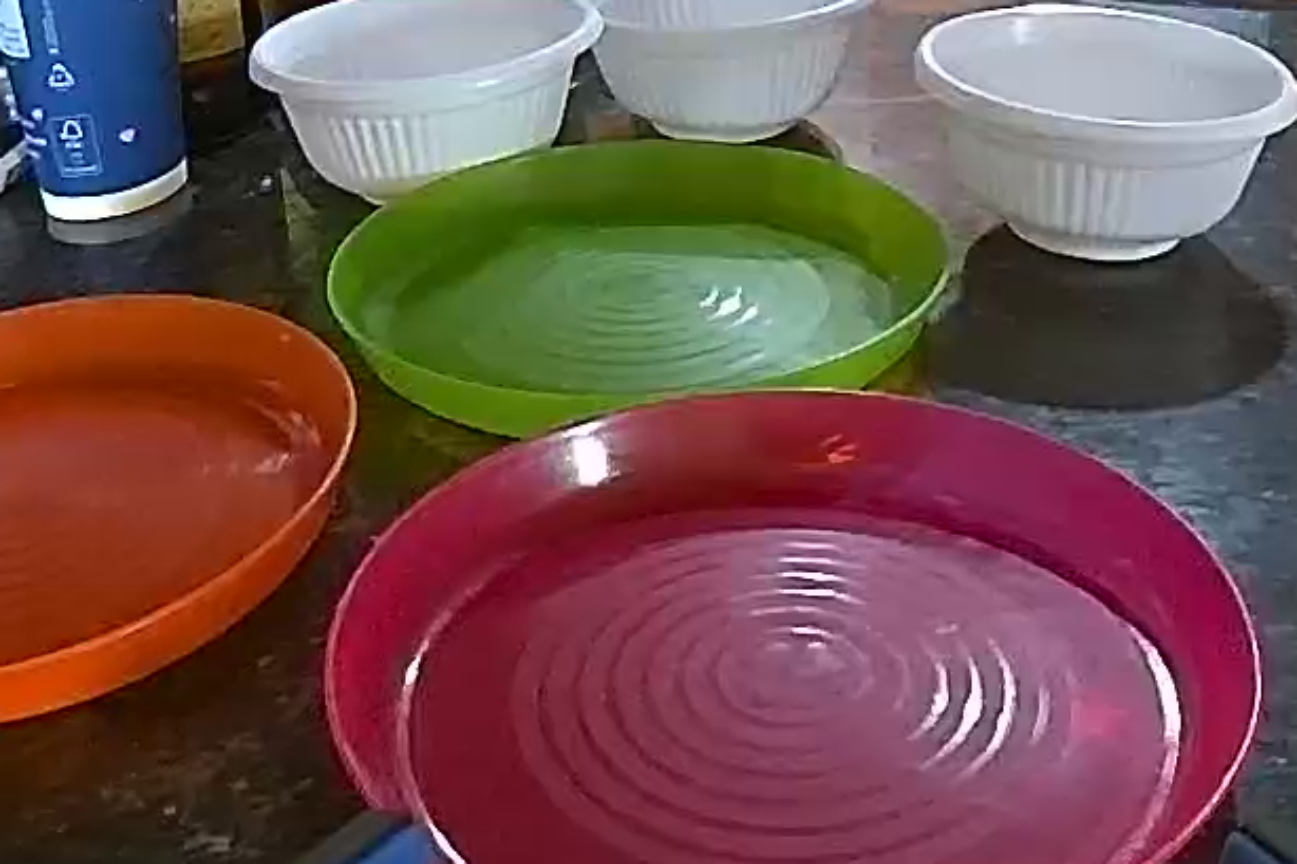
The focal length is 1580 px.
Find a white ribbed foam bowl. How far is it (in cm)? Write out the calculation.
Location: (1110, 129)
Edge pixels: (945, 118), (1261, 150)
Size in the image = sqrt((1261 - 945)^2 + (150 - 118)^2) = 318 px
Real size: about 10.3 cm
Distance = focal length * real size / size in the image = 1580 * 10.3 / 318 = 51.2 cm
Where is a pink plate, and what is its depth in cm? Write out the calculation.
Location: (757, 702)
Edge pixels: (328, 700), (1260, 700)
Size in the image = 1260 - 328 = 932 px
Real size: about 18.8 cm
Distance = focal length * real size / size in the image = 1580 * 18.8 / 932 = 31.9 cm
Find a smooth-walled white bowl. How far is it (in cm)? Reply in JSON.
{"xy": [721, 43], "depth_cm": 57.5}
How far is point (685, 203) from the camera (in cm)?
55.9
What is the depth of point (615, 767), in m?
0.308
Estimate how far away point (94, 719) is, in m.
0.319
